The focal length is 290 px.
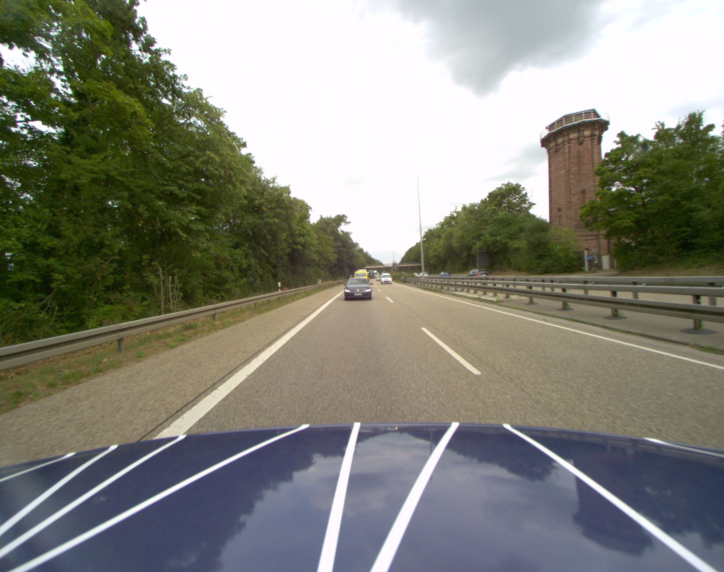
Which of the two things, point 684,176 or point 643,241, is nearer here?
point 684,176

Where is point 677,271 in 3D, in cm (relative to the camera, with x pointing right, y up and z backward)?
(2368, 109, -2227)

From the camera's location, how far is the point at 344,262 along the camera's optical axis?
7878 centimetres

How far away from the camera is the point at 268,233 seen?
852 inches

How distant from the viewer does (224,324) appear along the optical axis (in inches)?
397

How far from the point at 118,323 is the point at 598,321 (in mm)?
14790

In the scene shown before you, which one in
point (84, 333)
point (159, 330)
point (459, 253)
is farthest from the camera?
point (459, 253)

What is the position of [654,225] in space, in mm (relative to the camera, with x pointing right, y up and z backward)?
(24807, 5136, -25016)

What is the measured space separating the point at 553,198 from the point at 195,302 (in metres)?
52.9

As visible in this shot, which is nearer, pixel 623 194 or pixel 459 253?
pixel 623 194

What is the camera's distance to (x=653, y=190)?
75.5ft

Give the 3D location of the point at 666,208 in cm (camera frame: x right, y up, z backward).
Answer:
(2300, 592, -2228)

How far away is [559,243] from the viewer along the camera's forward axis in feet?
139

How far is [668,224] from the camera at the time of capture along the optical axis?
23044mm

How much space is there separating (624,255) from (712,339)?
27796 millimetres

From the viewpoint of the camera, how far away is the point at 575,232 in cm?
4108

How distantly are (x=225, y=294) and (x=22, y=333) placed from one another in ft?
35.7

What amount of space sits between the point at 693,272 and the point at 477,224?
3704 cm

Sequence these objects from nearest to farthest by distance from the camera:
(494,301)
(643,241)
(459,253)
(494,301)
(643,241)
(459,253)

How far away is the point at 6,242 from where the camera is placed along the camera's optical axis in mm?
6366

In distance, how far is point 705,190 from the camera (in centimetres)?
2138

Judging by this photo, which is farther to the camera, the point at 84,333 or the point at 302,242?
the point at 302,242

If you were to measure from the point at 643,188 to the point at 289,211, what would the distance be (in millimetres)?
29289
